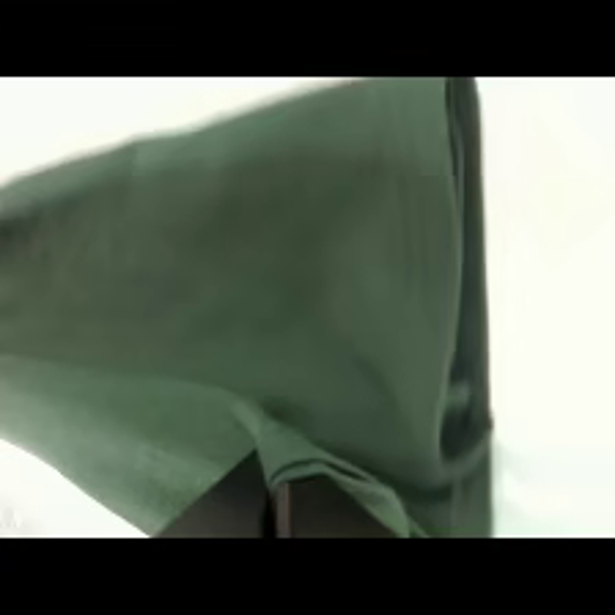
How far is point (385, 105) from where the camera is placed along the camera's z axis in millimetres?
211

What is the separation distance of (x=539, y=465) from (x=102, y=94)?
0.822 ft

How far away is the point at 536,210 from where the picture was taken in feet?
0.622

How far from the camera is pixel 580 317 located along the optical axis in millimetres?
191

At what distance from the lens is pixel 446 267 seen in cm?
21.6

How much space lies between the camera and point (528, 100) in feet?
0.599

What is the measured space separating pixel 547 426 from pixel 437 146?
99 mm

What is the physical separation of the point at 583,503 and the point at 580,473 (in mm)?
11

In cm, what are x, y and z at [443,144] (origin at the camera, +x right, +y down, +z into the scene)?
(5.7, -6.4, 20.3)

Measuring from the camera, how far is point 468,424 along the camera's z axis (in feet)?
0.746

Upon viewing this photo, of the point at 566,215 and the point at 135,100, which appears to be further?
the point at 135,100

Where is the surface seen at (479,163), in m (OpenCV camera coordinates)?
(0.066, -0.056, 0.197)

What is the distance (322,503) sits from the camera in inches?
5.80

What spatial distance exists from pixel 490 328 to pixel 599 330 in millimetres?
33

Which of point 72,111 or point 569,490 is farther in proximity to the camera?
point 72,111

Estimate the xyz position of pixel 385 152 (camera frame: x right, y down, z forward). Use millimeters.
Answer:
(41, -65, 216)

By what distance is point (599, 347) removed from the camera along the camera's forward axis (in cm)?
19.0

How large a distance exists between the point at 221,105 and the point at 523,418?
0.167 m

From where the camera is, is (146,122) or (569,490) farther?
(146,122)

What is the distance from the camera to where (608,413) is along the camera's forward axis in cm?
19.4

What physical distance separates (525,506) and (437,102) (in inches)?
5.52
